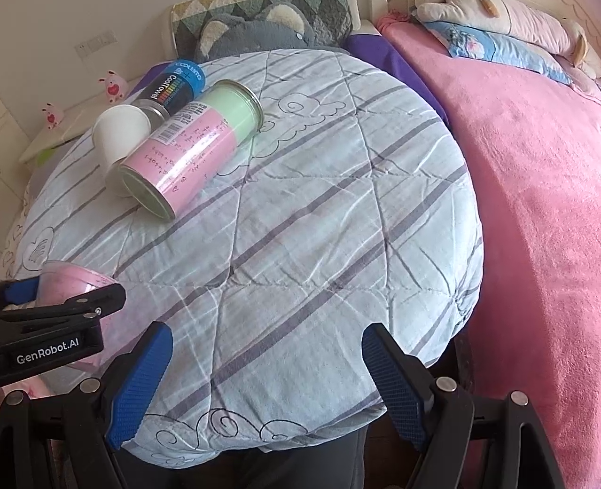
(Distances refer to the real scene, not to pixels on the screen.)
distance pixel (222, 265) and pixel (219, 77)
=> The distance is about 33.5 cm.
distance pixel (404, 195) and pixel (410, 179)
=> The distance is about 2.1 cm.
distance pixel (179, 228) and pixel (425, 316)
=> The distance is about 19.9 cm.
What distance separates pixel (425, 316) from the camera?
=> 17.1 cm from the camera.
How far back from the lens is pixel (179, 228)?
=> I'd estimate 22.6 cm.
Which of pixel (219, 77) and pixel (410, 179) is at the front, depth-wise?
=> That would be pixel (410, 179).
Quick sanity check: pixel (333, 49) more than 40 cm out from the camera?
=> yes
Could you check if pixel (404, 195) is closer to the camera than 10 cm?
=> no
